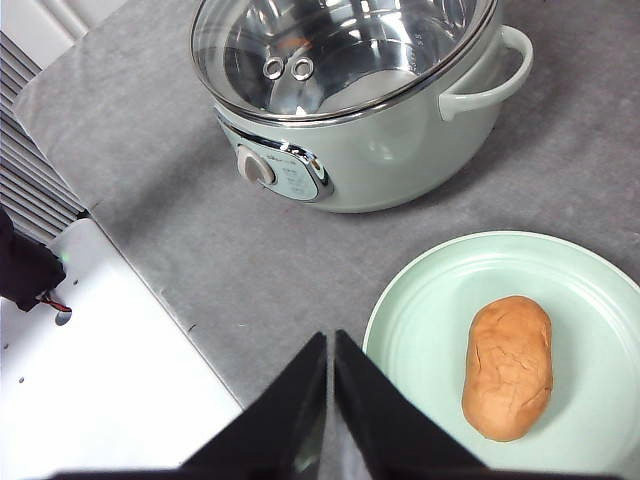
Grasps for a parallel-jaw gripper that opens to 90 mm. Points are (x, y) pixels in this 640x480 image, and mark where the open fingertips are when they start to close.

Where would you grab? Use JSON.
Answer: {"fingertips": [[450, 357], [570, 382]]}

